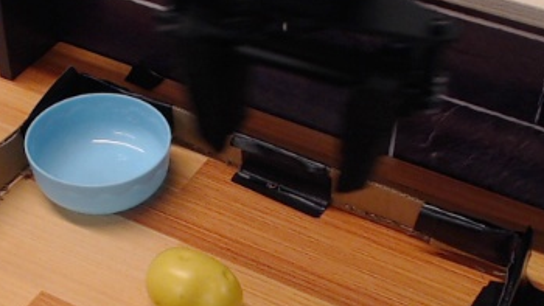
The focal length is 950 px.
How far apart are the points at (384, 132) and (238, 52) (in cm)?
5.8
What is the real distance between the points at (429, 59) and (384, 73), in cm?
1.5
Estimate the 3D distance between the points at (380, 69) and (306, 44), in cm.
3.0
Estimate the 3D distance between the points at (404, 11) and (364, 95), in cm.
2.9
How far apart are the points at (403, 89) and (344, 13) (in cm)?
3.2
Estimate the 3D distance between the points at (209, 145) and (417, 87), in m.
0.083
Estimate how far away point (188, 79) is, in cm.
33.2
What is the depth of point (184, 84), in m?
0.334
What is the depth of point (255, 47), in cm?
32.2
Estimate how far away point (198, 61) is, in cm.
32.4
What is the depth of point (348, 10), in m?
0.300
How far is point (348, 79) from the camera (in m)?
0.314
